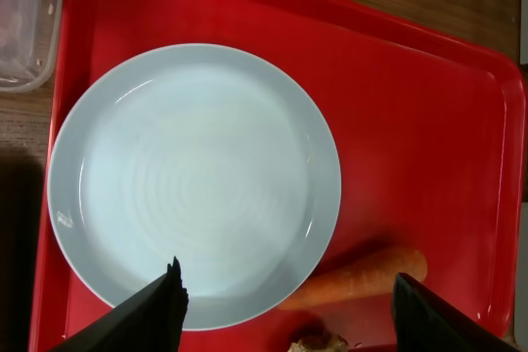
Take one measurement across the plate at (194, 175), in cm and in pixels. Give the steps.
Physical span ≈ 18.3 cm
Opposite edges: (57, 139), (332, 229)
Span in the image = √((332 − 57)² + (229 − 139)²) = 289 px
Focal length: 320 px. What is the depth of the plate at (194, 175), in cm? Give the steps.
Distance from the camera = focal length × physical span / span in the image = 320 × 18.3 / 289 = 20.3 cm
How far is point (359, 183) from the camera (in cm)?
26.9
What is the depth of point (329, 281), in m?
0.240
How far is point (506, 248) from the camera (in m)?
0.327
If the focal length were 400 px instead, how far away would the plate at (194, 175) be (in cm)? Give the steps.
Distance from the camera = focal length × physical span / span in the image = 400 × 18.3 / 289 = 25.3 cm
